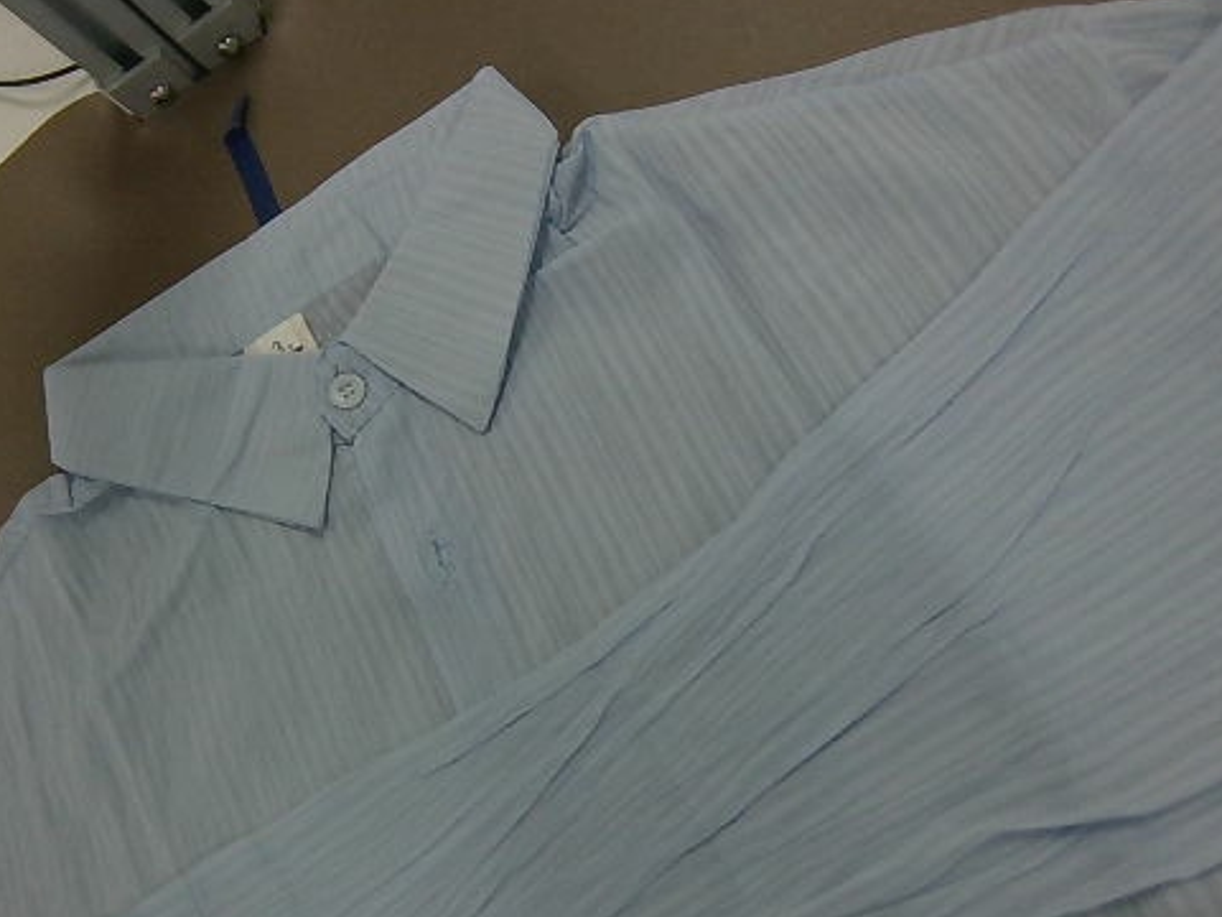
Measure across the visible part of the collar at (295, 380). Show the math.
True size: about 17.4 cm
Endpoints: (138, 488), (543, 210)
Apparent size = sqrt((543 - 138)^2 + (488 - 210)^2) = 491 px
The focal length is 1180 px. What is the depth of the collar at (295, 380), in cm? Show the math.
Distance = focal length * true size / apparent size = 1180 * 17.4 / 491 = 41.8 cm
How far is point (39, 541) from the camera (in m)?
0.435
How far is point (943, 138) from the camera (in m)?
0.344
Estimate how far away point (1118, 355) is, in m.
0.313
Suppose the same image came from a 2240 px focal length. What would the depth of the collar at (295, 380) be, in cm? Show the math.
Distance = focal length * true size / apparent size = 2240 * 17.4 / 491 = 79.4 cm
